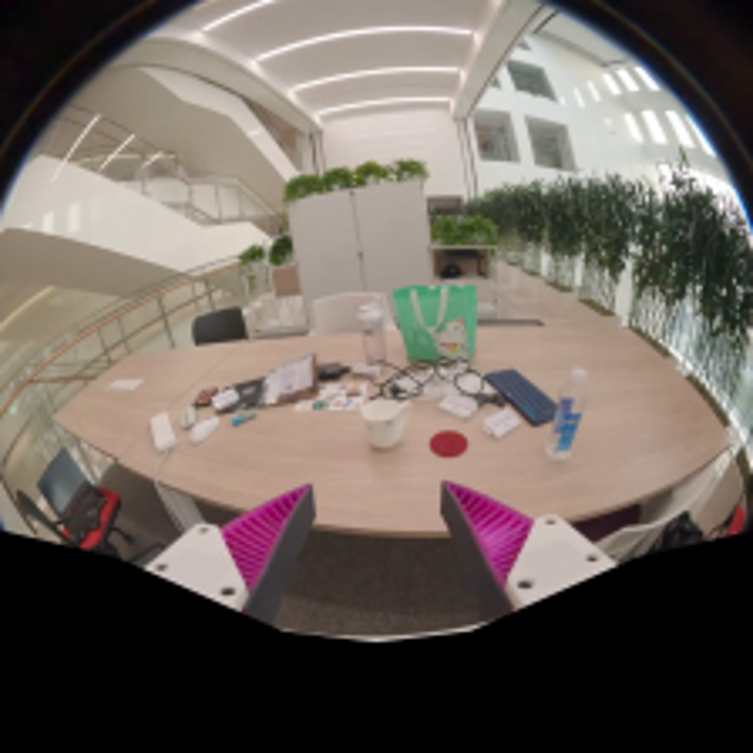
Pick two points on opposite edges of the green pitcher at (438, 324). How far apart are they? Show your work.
Physical size ≈ 26.7 cm
Endpoints: (398, 324), (475, 324)
Apparent size = 475 − 398 = 77 px
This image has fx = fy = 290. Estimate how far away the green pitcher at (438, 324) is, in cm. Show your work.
Distance = focal length × physical size / apparent size = 290 × 26.7 / 77 = 100.6 cm
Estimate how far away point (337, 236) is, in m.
3.02
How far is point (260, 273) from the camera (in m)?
3.55
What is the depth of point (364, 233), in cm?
299.3
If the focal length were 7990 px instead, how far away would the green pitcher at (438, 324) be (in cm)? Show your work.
Distance = focal length × physical size / apparent size = 7990 × 26.7 / 77 = 2770.6 cm
